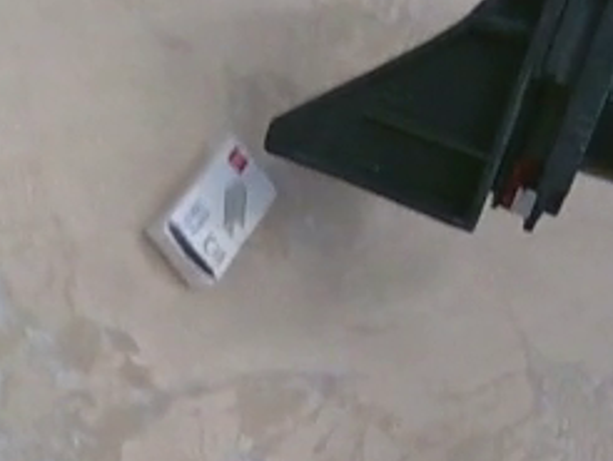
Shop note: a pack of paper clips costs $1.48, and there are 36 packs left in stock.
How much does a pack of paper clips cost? A pack of paper clips costs $1.48.
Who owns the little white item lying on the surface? Can't tell from the photo
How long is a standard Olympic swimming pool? 50 metres
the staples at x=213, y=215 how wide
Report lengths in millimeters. about 33 millimetres
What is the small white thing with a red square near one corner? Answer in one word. Box
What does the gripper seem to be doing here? Reaching for a small box
